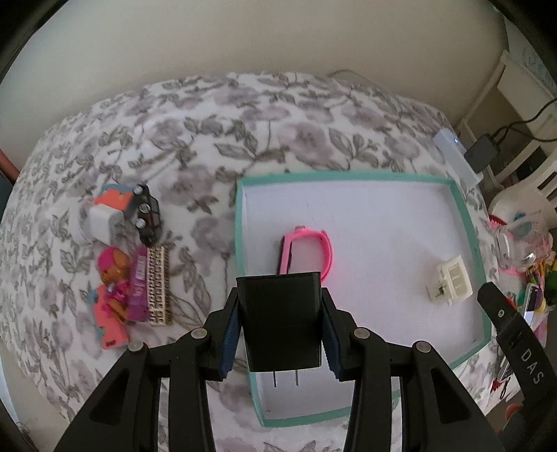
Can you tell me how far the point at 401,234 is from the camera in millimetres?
217

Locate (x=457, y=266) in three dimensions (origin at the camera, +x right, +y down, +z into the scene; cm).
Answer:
(20.2, 3.1, 17.6)

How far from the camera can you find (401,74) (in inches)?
11.98

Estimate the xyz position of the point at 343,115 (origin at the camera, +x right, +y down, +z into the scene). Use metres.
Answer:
(0.103, -0.194, 0.284)

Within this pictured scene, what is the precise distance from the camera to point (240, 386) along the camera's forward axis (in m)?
0.165

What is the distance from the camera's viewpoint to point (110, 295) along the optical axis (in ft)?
0.514

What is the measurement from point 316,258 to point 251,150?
15.7cm

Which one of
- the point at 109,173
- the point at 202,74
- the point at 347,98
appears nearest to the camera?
the point at 109,173

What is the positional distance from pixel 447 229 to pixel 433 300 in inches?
4.11

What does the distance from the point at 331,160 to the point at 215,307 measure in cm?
21.8

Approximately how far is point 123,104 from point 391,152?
1.776ft

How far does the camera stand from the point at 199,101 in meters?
0.293

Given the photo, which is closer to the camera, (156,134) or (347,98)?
(156,134)

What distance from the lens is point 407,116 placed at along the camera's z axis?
30.3 cm

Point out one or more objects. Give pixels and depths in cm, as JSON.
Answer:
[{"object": "flowered tabletop", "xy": [244, 115], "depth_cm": 27.6}, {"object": "comb", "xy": [158, 285], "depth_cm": 18.1}, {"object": "cream plastic clip", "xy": [451, 282], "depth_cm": 17.3}, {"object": "white charger", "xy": [99, 223], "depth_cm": 18.1}, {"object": "pink wristband", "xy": [310, 252], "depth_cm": 20.7}, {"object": "black plug adapter", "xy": [281, 322], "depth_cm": 9.6}]

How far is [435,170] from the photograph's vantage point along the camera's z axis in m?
0.259

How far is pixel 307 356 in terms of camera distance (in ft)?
0.313

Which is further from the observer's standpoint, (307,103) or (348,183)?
(307,103)
